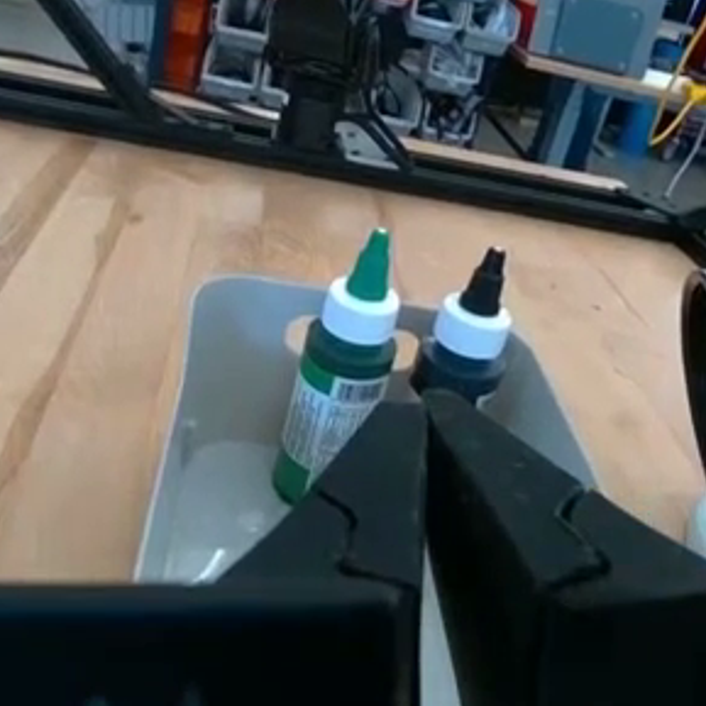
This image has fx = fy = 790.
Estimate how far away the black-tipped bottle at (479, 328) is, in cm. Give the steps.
Actual span ≈ 2.7 cm
Edges: (438, 312), (506, 339)
Span in pixels = √((506 - 438)² + (339 - 312)²) = 73 px
Distance from the camera = focal length × actual span / span in pixels = 790 × 2.7 / 73 = 29.2 cm
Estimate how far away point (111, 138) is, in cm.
66.5
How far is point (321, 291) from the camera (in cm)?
32.8
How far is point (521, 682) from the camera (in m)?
0.065
